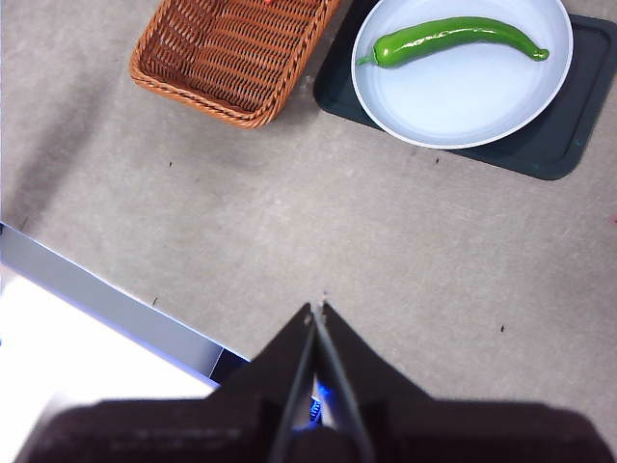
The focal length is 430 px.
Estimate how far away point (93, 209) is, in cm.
52.1
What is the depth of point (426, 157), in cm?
42.8
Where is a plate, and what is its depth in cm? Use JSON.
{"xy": [464, 95], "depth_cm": 42.5}
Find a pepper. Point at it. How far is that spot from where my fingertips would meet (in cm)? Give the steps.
Where the fingertips would meet: at (319, 334), depth ≈ 12.3 cm
Pepper: at (453, 37), depth ≈ 41.9 cm
Forward = object depth - fingertip depth = 41.9 - 12.3 = 29.6 cm
Right of the fingertips ≈ 13.1 cm
Down from the fingertips ≈ -21.5 cm
Straight-line distance = √(forward² + right² + down²) = √(29.6² + 13.1² + (-21.5)²) = 38.9 cm
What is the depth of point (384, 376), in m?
0.087
